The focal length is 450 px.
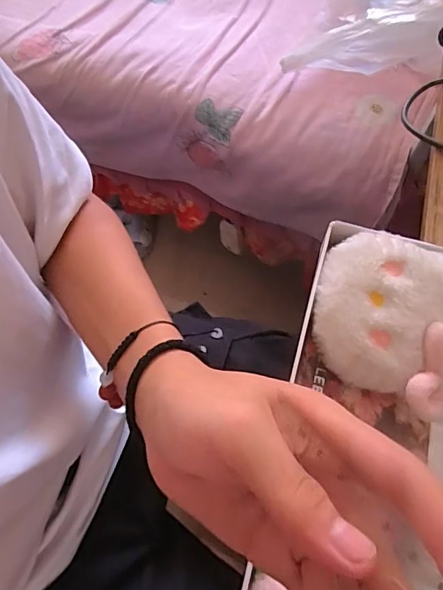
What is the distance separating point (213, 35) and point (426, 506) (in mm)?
732

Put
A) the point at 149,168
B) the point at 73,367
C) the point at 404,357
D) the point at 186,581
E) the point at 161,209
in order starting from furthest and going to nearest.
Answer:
the point at 161,209 → the point at 149,168 → the point at 186,581 → the point at 73,367 → the point at 404,357

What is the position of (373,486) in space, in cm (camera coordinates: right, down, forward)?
(5.4, 6.4, 18.1)

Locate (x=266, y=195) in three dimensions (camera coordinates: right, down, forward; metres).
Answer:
(0.074, -0.171, 0.726)

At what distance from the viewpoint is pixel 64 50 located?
0.699m

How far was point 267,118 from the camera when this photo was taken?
65.4 centimetres

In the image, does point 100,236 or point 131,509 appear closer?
point 100,236

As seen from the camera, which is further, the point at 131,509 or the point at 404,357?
the point at 131,509

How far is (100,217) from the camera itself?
14.23 inches

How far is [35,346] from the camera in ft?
1.055

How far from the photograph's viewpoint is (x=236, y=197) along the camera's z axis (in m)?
0.762

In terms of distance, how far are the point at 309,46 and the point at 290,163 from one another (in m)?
0.174

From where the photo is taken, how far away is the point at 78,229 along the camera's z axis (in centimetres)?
34.6

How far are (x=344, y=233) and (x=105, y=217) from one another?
19.1 centimetres

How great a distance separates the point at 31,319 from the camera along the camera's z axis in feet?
1.000

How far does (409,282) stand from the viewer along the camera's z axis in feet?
0.975

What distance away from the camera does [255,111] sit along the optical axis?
658 mm

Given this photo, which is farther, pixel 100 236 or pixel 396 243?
pixel 100 236

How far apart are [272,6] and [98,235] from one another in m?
0.638

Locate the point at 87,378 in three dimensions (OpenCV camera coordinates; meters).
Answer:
(-0.122, 0.069, 0.435)

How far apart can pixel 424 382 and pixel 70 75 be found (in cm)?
68.2

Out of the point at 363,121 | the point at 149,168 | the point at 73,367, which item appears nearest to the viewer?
the point at 73,367

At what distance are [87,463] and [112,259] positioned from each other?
0.199 m
